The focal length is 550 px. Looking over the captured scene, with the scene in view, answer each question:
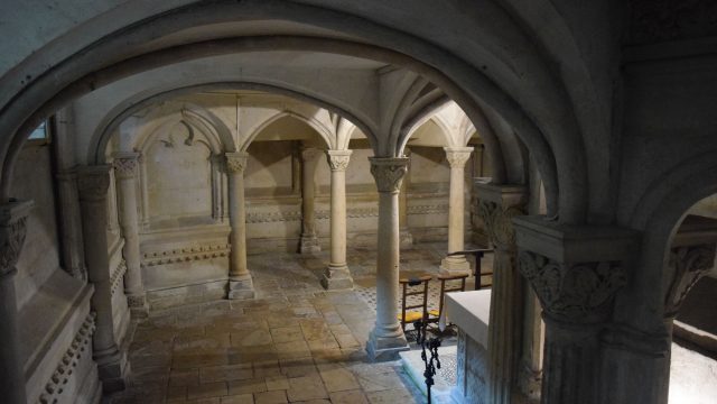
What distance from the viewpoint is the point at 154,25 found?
2.46 metres

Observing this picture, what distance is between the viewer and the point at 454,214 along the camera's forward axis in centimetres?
1021

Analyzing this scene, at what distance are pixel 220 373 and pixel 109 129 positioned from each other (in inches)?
120

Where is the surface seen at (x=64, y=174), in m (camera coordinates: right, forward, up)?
(-2.95, 5.56, 0.28)

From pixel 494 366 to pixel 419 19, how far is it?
8.68 ft

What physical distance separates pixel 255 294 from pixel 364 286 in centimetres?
194

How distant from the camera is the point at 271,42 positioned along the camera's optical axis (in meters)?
3.93

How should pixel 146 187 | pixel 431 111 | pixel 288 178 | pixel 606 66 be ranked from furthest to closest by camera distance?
1. pixel 288 178
2. pixel 146 187
3. pixel 431 111
4. pixel 606 66

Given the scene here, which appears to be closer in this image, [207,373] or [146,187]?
[207,373]

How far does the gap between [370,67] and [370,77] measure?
0.71ft

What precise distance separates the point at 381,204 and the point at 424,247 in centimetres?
646

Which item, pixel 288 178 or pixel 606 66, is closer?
pixel 606 66

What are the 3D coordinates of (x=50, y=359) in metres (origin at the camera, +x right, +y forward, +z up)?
(-2.35, 4.24, -1.21)

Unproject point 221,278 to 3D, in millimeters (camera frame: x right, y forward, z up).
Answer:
(-2332, 9414, -1304)

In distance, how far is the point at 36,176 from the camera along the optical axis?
16.7 feet

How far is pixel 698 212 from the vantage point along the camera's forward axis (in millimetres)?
5570

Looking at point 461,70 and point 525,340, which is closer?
point 461,70

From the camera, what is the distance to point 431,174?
45.7 feet

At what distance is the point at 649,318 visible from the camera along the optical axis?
2.64 metres

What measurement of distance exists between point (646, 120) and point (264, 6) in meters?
1.84

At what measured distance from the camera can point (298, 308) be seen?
8.79m

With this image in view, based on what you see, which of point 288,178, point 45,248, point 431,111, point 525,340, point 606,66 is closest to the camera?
point 606,66

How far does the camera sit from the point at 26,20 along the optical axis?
210 centimetres
